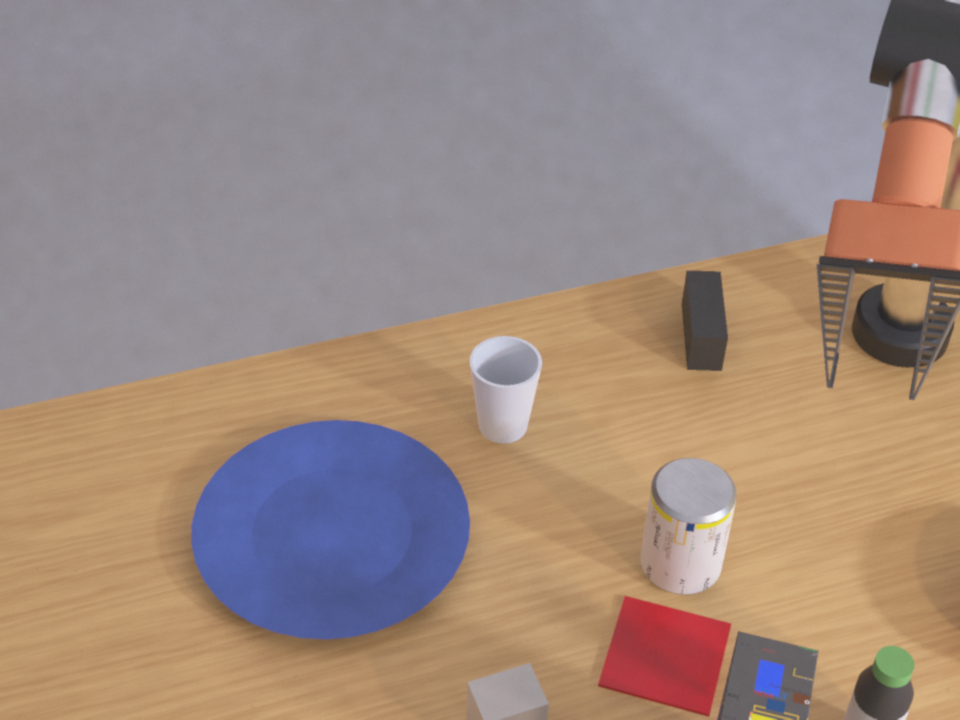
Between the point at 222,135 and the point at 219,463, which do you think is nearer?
the point at 219,463

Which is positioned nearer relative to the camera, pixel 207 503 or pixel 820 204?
pixel 207 503

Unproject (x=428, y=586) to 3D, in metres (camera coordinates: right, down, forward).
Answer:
(-0.046, 0.202, 1.408)

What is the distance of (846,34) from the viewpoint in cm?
332.3

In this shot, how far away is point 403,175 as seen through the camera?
2.965 metres

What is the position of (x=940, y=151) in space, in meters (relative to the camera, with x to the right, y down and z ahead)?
(0.352, -0.160, 1.210)

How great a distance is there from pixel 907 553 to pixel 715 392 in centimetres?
25.5

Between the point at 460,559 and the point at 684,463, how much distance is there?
22.0 cm

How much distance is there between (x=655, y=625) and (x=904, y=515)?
0.279 metres

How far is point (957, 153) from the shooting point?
1458mm

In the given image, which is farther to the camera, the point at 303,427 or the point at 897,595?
the point at 303,427

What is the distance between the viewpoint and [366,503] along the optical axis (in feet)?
4.873

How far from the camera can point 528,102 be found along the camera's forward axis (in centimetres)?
313.3

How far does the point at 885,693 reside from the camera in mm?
1237

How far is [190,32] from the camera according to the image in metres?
3.279

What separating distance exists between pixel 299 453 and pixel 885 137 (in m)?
0.625

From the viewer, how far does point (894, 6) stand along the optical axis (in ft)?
4.017
